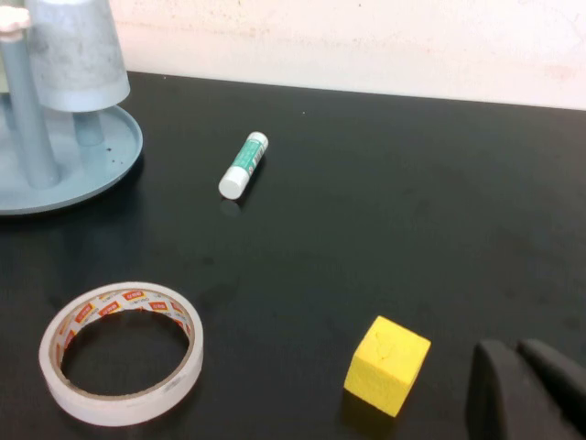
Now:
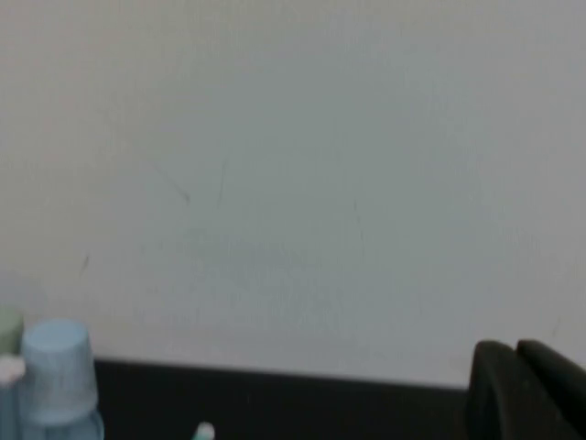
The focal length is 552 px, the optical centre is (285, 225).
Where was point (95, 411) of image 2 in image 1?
[131, 113]
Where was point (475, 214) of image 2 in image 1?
out of view
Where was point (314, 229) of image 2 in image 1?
out of view
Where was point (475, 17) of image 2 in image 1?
out of view
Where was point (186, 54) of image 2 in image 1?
out of view
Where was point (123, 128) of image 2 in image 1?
out of view
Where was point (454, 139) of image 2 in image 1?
out of view
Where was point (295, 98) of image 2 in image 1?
out of view
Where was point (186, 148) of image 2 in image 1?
out of view
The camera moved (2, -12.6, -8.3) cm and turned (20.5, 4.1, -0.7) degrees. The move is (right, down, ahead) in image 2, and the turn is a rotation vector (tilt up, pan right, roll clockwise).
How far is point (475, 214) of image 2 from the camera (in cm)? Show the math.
Same point in image 1: out of view, so can't triangulate
Depth by eye ~ 67.7 cm
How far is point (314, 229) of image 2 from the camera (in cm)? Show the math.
Same point in image 1: out of view, so can't triangulate
Depth by eye ~ 68.7 cm
